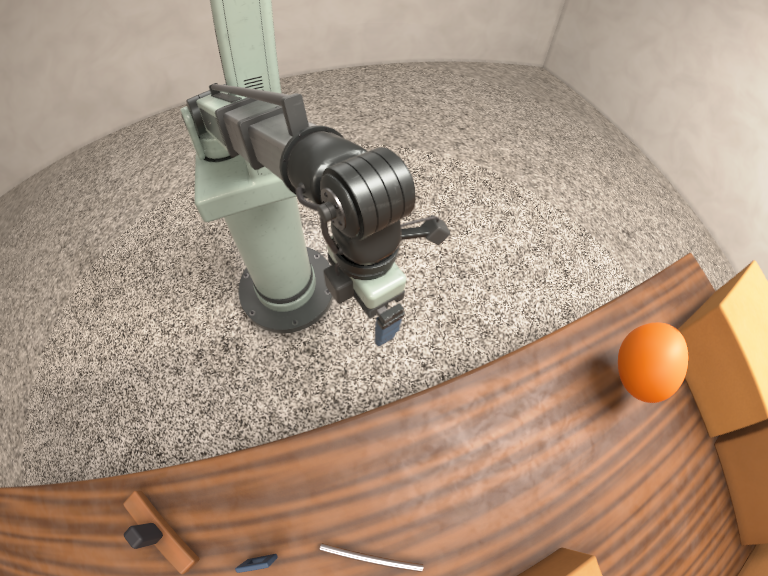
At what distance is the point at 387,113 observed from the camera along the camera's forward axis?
2.473 meters

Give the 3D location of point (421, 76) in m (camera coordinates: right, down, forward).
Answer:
(0.377, -2.124, 2.916)

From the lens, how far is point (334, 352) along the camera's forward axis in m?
1.471

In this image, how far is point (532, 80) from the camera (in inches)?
127.39

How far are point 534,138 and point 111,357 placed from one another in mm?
3380

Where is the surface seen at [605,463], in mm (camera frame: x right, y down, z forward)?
(476, 377, 547)

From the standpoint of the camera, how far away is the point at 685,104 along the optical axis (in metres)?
2.006

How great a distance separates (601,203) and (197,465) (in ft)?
9.163

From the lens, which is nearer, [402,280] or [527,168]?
[402,280]

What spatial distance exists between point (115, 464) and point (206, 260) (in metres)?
1.181

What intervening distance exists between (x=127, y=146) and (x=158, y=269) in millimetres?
1637

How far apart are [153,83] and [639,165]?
15.694 feet

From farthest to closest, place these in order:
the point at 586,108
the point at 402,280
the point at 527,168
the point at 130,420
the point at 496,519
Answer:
the point at 586,108 → the point at 527,168 → the point at 130,420 → the point at 496,519 → the point at 402,280

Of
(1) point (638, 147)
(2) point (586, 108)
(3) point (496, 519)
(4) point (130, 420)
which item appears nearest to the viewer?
(3) point (496, 519)

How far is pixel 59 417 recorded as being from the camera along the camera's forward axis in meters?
1.113

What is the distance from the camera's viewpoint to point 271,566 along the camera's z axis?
428 millimetres

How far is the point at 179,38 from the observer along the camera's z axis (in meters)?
1.972

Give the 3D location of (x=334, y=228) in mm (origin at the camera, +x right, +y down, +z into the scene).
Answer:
(-46, -56, 311)

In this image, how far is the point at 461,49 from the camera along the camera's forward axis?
3.113m

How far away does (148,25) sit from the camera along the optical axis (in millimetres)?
1718

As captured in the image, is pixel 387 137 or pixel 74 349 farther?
pixel 387 137

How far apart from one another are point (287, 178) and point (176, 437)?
4.666 ft

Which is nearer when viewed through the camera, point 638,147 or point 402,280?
point 402,280
